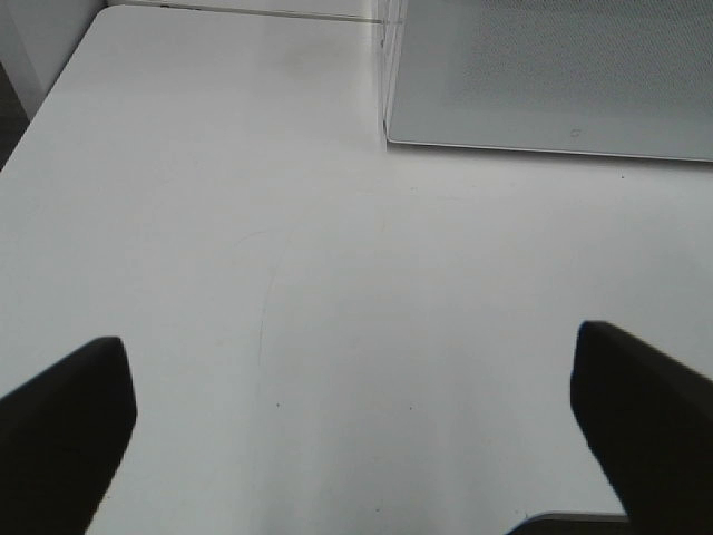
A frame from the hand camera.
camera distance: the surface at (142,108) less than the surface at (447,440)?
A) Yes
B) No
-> B)
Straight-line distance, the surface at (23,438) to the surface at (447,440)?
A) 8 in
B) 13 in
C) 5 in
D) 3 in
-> B)
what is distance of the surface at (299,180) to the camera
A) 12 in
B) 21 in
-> B)
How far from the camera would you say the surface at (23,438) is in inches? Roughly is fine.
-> 3 in.
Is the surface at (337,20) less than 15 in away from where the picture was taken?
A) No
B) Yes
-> A)
